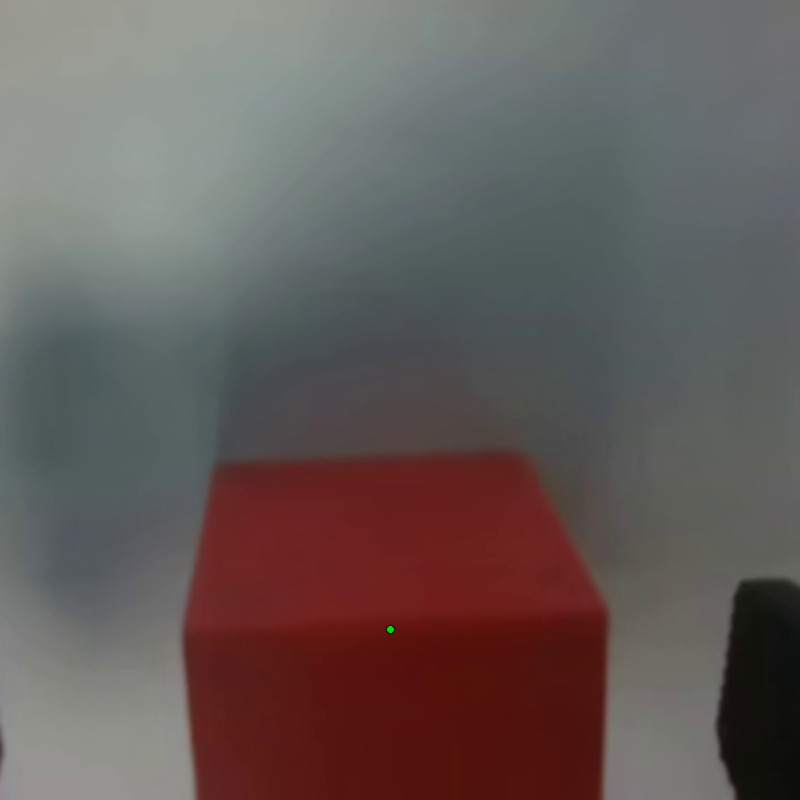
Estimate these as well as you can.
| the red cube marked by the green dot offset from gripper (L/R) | Right by 0.003m |
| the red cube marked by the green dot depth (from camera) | 0.103m |
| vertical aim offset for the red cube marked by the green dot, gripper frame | Up by 0.013m |
